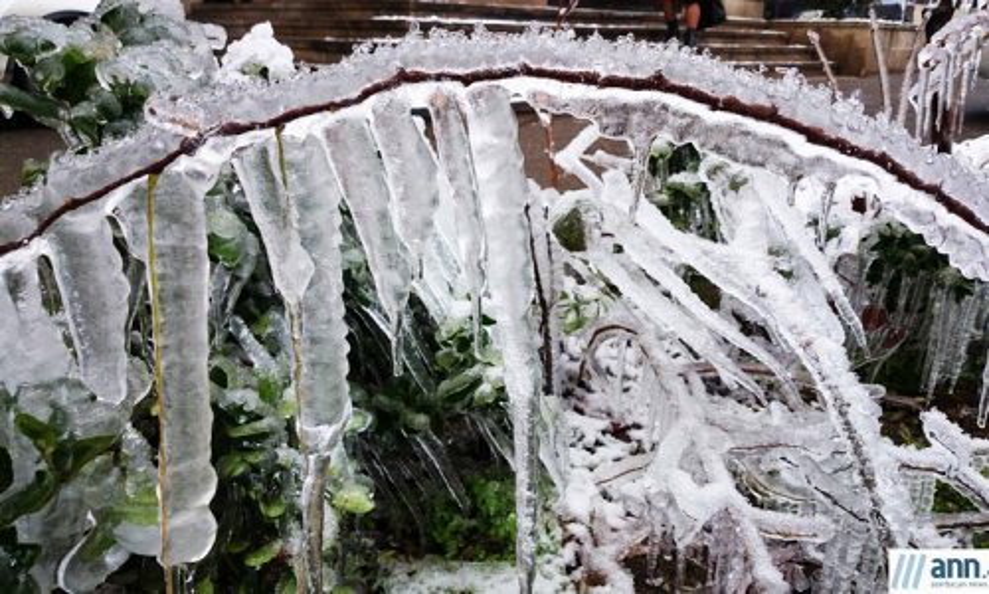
Give me the range from the camera to the ice crust on leaf seen at (182, 357). Reply in plain English. Answer: Maybe 67.0 cm.
Distance from camera: which is greater, the green leaf seen at (80, 454) or the spot at pixel (608, 107)? Reply in plain English. Answer: The more distant is the green leaf seen at (80, 454).
How far back from the lens is the spot at pixel (542, 72)? Reply in plain English. Answer: 60.3 cm.
